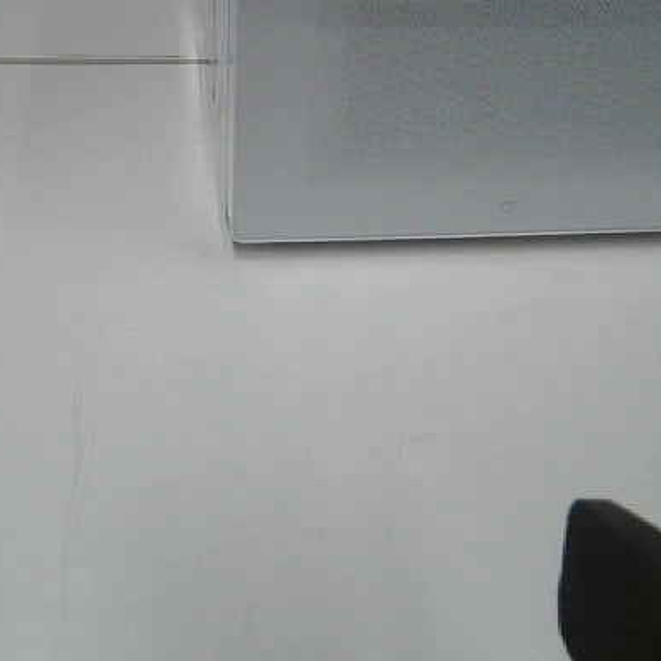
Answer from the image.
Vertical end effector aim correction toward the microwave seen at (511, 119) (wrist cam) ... Up.
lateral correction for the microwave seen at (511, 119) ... Right by 14.3cm.
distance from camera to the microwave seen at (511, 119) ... 48.1cm.
